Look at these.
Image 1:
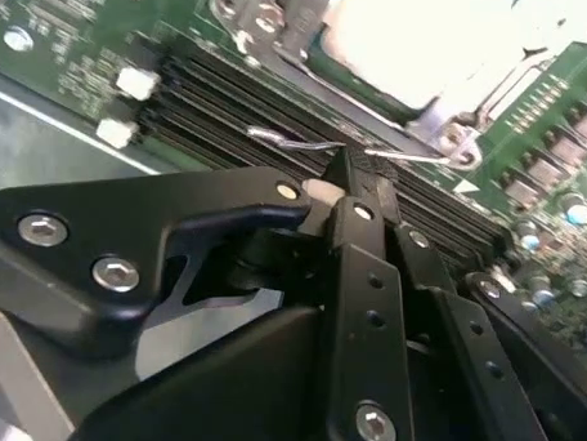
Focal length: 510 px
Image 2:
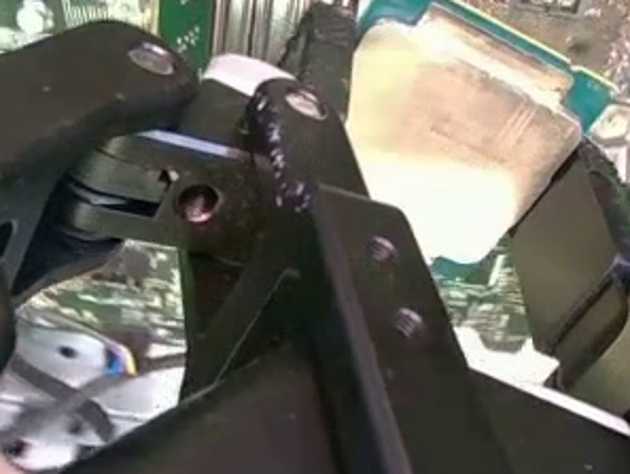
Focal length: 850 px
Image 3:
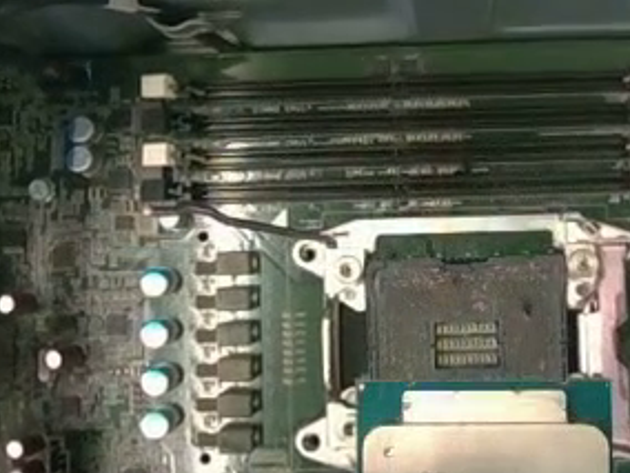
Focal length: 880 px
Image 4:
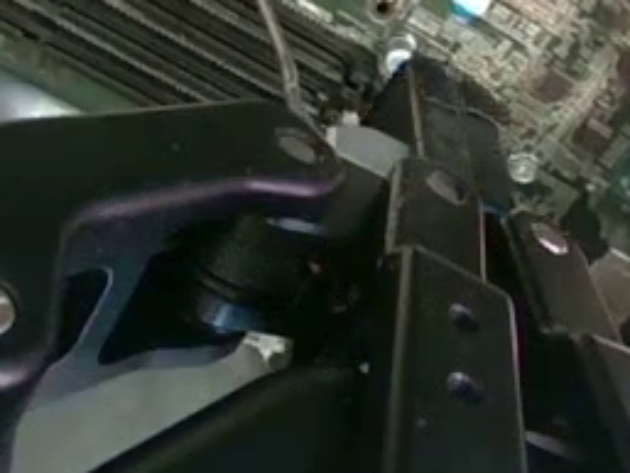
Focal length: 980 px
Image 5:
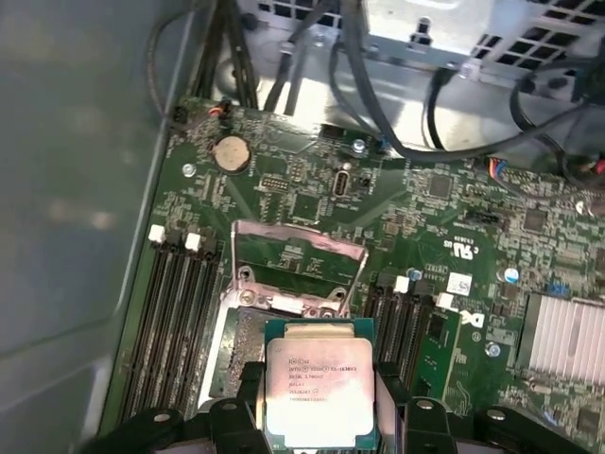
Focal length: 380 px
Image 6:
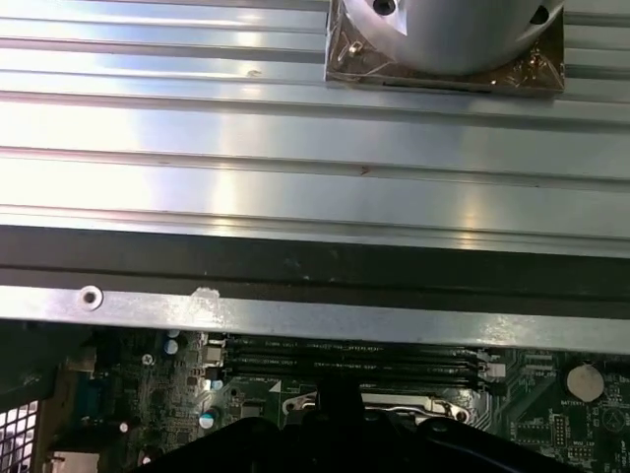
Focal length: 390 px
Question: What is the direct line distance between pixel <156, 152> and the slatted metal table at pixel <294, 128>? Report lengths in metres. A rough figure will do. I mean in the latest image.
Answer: The distance separating pixel <156, 152> and the slatted metal table at pixel <294, 128> is roughly 0.09 m.

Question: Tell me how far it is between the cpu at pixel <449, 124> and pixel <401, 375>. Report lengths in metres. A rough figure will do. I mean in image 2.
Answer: The distance separating the cpu at pixel <449, 124> and pixel <401, 375> is roughly 0.08 m.

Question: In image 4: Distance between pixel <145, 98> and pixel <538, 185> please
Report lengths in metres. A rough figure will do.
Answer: Taking depth into account, pixel <145, 98> and pixel <538, 185> are 0.09 m apart.

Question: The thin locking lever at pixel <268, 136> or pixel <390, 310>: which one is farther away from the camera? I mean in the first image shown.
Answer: Between the thin locking lever at pixel <268, 136> and pixel <390, 310>, the object deeper in the scene is the thin locking lever at pixel <268, 136>.

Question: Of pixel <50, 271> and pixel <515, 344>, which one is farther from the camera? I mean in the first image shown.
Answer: Given pixel <515, 344> and pixel <50, 271>, the farther one from the lens is pixel <515, 344>.

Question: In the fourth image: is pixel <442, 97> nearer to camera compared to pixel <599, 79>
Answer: Yes

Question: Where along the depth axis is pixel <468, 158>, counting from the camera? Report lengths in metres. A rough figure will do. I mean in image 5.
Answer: Pixel <468, 158> sits 0.22 m from the camera.

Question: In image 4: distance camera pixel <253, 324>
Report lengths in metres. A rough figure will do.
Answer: Looking through the camera, pixel <253, 324> is about 0.11 m away.

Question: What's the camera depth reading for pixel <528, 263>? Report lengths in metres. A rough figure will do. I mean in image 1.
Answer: From the lens, pixel <528, 263> is about 0.20 m away.

